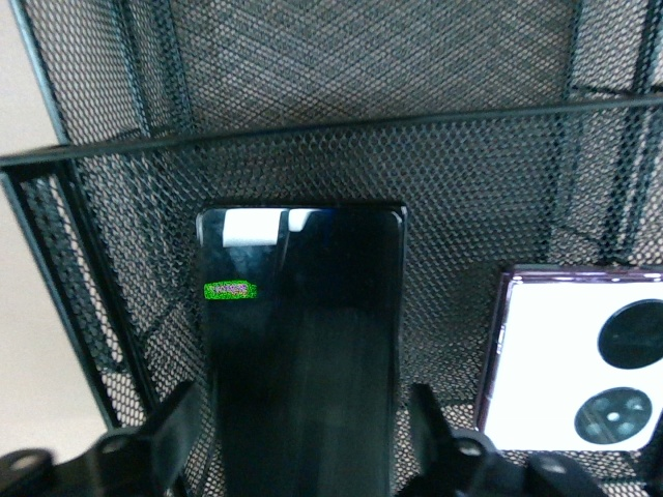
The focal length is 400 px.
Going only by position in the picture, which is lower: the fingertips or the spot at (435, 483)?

the spot at (435, 483)

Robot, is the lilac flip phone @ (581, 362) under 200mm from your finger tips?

yes

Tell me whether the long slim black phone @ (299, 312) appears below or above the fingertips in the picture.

above

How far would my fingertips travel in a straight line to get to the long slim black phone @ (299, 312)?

41mm

